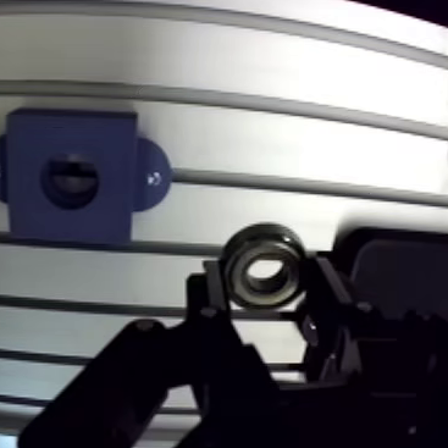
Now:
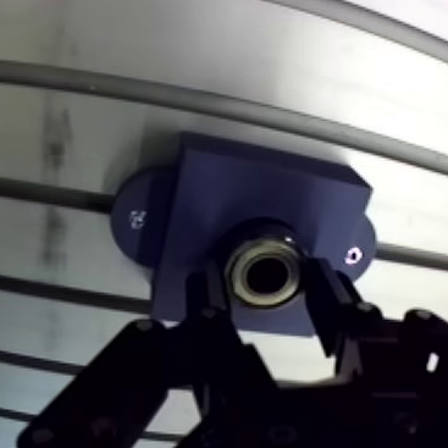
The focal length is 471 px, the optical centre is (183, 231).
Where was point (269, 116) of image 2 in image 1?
[74, 89]
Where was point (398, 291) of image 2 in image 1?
[212, 211]
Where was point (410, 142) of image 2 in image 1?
[185, 86]
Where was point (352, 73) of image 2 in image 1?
[124, 46]
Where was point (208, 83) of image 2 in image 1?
[27, 74]
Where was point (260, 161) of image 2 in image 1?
[55, 115]
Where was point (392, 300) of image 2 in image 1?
[215, 220]
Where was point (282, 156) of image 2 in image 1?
[79, 112]
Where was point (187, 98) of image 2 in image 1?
[20, 87]
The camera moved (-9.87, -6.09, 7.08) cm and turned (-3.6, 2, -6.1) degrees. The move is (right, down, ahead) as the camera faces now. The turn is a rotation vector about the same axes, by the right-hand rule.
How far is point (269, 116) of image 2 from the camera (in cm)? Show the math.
In image 1: (74, 89)
Lens distortion: too large to triangulate
Depth ≈ 18.7 cm
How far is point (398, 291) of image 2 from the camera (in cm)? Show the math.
In image 1: (212, 211)
Lens distortion: too large to triangulate
Depth ≈ 22.6 cm
